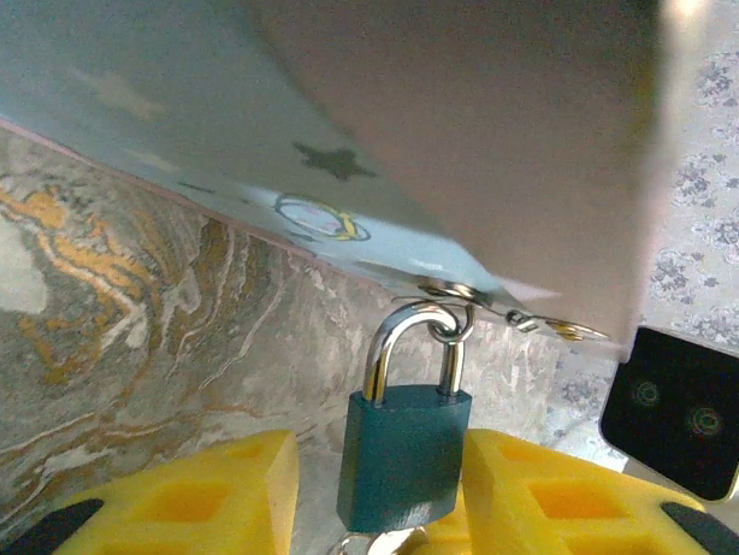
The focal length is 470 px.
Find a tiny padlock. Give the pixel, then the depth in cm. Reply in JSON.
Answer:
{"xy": [403, 456], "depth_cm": 8.3}

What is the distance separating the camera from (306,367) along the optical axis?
0.429ft

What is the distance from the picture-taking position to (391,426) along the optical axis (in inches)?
3.22

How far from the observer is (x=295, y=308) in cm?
12.1

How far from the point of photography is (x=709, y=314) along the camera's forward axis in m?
0.521

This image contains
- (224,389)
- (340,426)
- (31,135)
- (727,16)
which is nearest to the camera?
(31,135)

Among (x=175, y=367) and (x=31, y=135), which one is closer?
(x=31, y=135)

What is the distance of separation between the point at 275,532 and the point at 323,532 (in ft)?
0.310

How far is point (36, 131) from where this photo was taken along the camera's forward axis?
60mm

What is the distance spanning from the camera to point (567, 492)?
71 millimetres

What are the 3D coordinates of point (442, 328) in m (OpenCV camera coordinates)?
(0.015, 0.010, 0.095)

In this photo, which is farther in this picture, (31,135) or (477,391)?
(477,391)

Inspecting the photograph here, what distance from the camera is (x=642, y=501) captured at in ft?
0.206

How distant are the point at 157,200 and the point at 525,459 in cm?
7.5

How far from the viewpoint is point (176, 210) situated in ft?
0.278

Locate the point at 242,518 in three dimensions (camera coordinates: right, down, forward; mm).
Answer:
(-16, 31, 60)

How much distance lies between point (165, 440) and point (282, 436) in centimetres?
2.7
